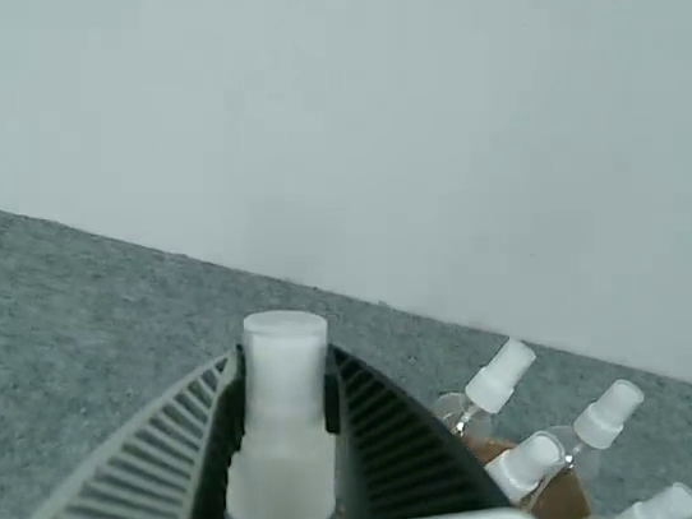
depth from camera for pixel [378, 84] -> Somewhere near 49.1 cm.
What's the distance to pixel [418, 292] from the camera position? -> The camera is 61.2 cm from pixel [418, 292].
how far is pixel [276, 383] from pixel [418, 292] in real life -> Straight line: 49.8 cm.
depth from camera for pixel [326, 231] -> That's 56.9 cm.
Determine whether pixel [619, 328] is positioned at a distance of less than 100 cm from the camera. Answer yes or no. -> yes
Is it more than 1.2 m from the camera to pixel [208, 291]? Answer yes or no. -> no
